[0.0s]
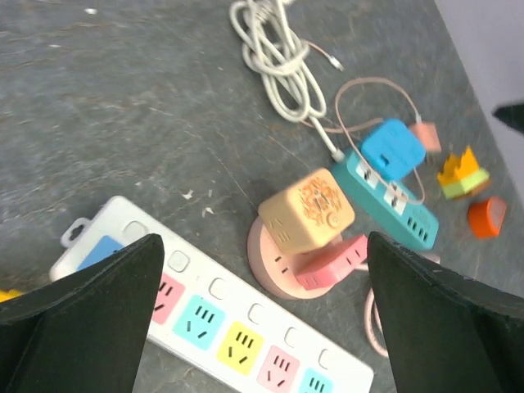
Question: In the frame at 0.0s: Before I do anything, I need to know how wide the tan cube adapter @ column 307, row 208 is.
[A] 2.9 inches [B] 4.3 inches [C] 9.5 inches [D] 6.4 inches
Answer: A

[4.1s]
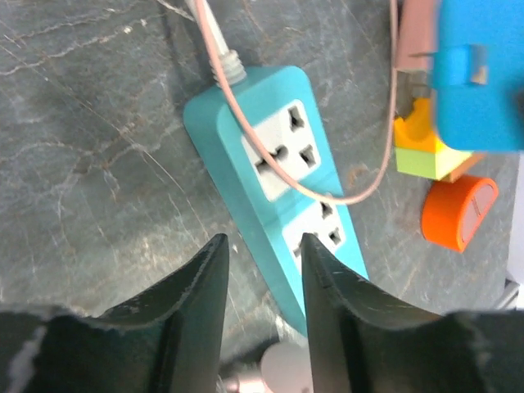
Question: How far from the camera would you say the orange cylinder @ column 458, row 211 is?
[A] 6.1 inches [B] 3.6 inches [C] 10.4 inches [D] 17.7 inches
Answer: C

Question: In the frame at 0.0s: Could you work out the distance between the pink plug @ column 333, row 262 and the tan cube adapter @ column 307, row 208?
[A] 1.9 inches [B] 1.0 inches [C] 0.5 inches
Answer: A

